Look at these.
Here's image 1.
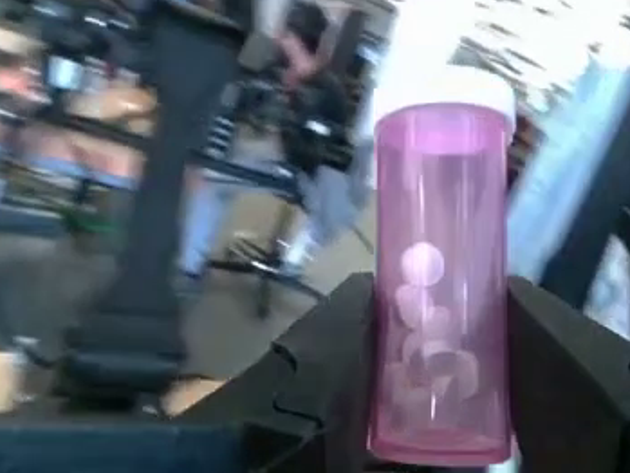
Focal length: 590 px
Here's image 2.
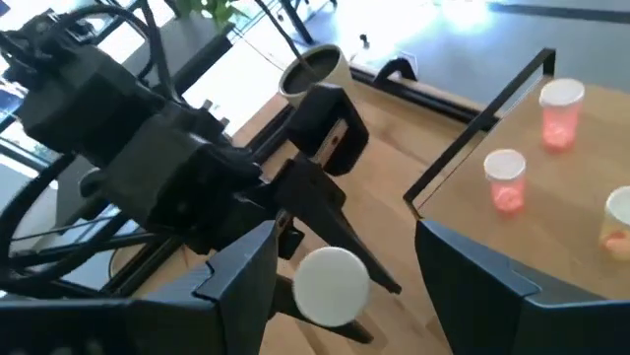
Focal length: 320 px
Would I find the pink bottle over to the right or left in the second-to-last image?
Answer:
right
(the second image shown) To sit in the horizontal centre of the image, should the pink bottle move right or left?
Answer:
left
